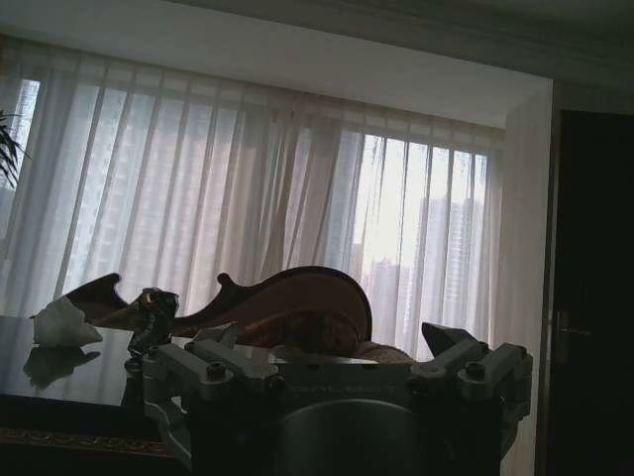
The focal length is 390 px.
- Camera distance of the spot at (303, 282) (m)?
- The spot at (303, 282) sits about 2.02 m away.
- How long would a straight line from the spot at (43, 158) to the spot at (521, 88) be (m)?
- Around 3.00 m.
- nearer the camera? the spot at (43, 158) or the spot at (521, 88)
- Pretty sure it's the spot at (521, 88).
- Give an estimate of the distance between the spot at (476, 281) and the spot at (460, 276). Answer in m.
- That's roughly 0.14 m.
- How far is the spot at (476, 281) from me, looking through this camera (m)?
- 2.82 m.
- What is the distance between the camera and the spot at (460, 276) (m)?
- It's 2.80 m away.
